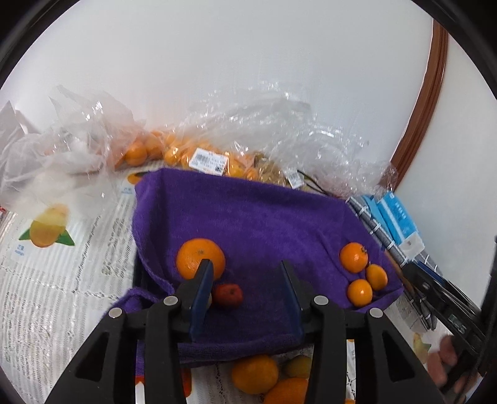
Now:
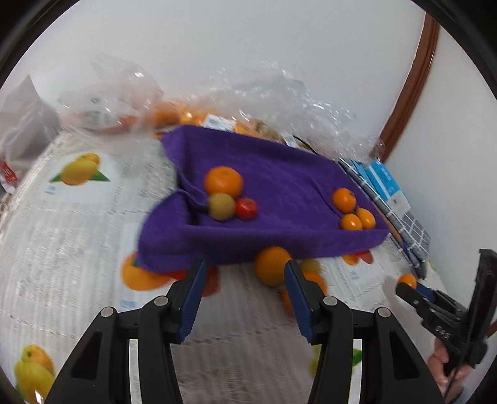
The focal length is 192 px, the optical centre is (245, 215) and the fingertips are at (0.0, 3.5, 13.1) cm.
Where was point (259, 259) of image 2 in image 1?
[239, 370]
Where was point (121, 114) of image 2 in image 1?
[88, 157]
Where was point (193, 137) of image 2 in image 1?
[172, 184]
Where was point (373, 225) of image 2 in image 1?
[385, 284]
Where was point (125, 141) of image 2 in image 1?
[96, 189]
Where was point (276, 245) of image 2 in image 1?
[261, 354]
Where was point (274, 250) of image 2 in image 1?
[256, 362]
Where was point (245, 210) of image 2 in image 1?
[224, 300]
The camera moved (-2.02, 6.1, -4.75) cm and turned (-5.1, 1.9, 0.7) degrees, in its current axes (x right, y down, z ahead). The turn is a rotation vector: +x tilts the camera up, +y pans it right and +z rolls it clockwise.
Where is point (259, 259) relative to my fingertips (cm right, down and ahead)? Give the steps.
Same point in image 1: (239, 370)
Lens distortion: too large to triangulate
Depth ≈ 15.1 cm
Right of the camera = (x - centre x) * depth / focal length = (259 - 245) * 15.1 / 192 = 1.1 cm
Down from the camera = (y - centre y) * depth / focal length = (259 - 215) * 15.1 / 192 = 3.5 cm
From the fingertips = (right, down, depth) - fingertips = (1.1, 3.5, 15.1) - (0.0, 3.5, 13.1) = (1.1, 0.0, 2.0) cm
Between the fingers? no
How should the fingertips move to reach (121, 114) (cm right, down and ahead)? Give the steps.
Same point in image 1: (88, 157)
Lens distortion: too large to triangulate
Depth ≈ 19.7 cm
Right of the camera ≈ -17.4 cm
Down from the camera ≈ -14.2 cm
From the fingertips = (right, down, depth) - fingertips = (-17.4, -14.2, 19.7) - (0.0, 3.5, 13.1) = (-17.4, -17.7, 6.6) cm
Between the fingers? no
